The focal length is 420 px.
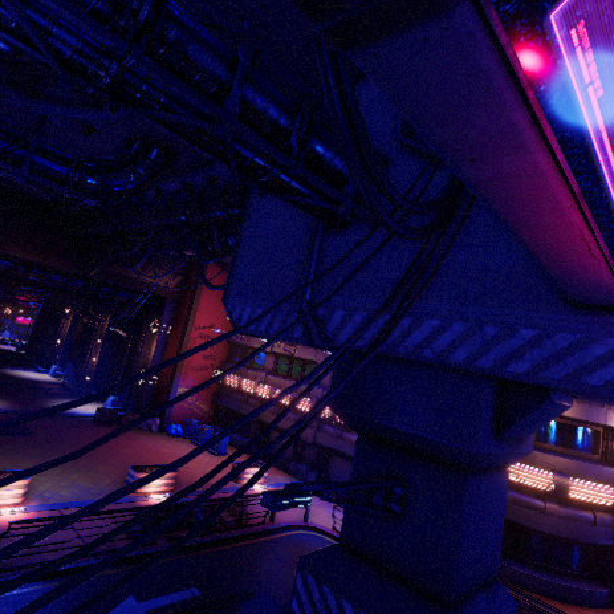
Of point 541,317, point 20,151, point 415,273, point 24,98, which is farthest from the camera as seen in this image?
point 20,151

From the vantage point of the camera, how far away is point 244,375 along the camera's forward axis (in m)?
31.2

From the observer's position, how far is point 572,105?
2.15 meters

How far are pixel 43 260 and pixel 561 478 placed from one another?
28.2m

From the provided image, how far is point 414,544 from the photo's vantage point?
283 inches

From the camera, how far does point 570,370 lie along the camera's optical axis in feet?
18.6

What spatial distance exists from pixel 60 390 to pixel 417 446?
36.0m

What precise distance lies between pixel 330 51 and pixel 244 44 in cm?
246

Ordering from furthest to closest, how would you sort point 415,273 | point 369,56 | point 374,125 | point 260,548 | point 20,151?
point 260,548, point 20,151, point 374,125, point 415,273, point 369,56

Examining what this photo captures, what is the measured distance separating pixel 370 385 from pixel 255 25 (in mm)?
6803

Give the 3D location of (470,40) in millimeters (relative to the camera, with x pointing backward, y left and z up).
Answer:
(-1563, -603, 1000)

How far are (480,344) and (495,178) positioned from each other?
4.09 meters

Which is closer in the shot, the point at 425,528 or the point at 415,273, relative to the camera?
the point at 415,273

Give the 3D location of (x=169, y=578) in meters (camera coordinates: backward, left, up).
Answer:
(-13.22, 4.23, -8.12)

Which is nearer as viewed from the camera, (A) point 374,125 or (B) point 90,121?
(A) point 374,125

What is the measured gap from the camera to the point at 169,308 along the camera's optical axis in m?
31.5

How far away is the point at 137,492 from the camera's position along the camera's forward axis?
1812 cm

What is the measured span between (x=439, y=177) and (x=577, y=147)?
450 centimetres

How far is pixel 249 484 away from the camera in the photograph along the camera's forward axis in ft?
8.13

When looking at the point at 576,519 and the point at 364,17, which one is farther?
the point at 576,519

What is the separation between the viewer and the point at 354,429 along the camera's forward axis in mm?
8117

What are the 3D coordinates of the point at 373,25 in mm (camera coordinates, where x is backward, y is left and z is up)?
(-1521, -243, 1050)

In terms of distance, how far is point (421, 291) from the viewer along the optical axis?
3507mm
